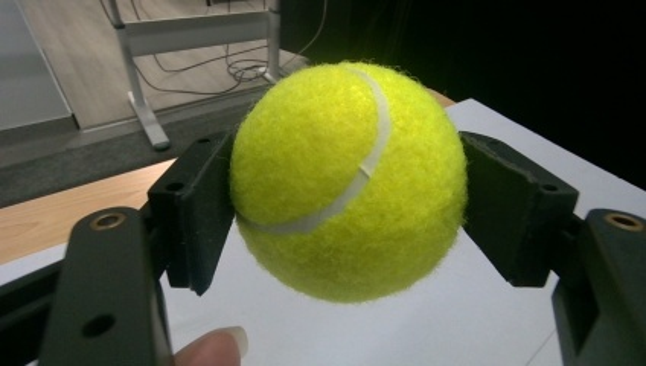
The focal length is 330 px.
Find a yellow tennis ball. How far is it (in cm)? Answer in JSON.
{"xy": [349, 179], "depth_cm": 7.9}
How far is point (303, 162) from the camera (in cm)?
8.1
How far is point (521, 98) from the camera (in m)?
1.156
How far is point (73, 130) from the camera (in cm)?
148.3
